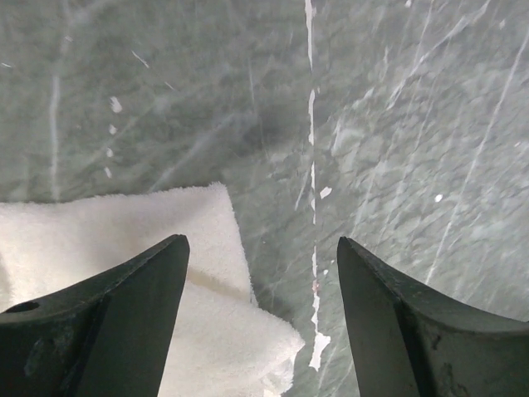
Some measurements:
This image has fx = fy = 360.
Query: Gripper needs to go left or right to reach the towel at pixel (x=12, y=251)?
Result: left
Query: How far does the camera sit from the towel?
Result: 14.9 cm
